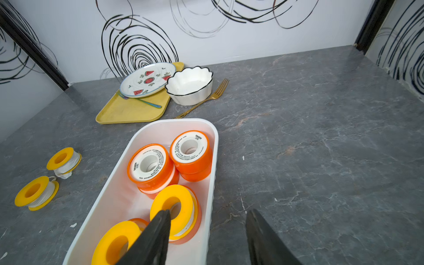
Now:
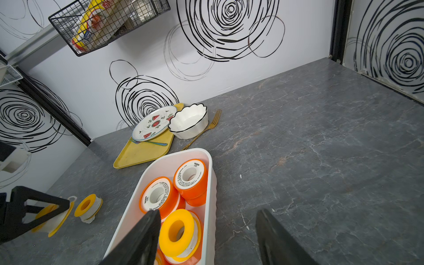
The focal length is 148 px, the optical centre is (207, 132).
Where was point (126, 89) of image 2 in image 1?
[116, 30]
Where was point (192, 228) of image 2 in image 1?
[190, 209]
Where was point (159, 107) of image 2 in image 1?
[155, 62]
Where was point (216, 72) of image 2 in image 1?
[228, 33]
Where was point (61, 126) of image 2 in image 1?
[30, 60]
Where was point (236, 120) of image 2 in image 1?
[244, 95]
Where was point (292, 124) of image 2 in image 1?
[305, 112]
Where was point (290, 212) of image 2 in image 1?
[293, 204]
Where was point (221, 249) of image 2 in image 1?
[216, 231]
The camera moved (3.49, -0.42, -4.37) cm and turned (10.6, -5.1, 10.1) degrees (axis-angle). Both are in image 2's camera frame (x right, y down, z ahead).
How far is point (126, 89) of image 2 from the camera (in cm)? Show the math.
Same point in image 1: (116, 30)
Lens distortion: small, but non-square pixels can throw off triangulation
Depth by eye ≈ 67.2 cm
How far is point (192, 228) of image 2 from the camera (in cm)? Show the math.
Same point in image 1: (190, 209)
Lens distortion: small, but non-square pixels can throw off triangulation
Depth by eye ≈ 21.2 cm
